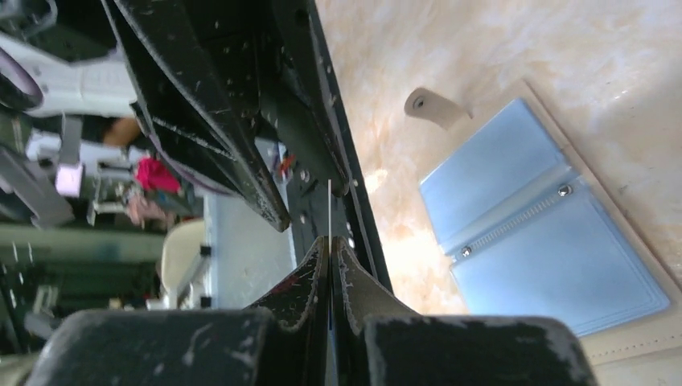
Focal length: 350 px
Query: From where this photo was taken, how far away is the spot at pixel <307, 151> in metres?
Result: 0.170m
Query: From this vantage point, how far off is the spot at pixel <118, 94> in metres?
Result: 0.371m
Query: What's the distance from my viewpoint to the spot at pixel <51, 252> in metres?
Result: 4.103m
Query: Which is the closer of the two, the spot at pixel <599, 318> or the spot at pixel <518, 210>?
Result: the spot at pixel <599, 318>
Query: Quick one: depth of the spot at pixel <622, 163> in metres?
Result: 0.169m
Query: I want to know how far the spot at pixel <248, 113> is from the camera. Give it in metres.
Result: 0.187m
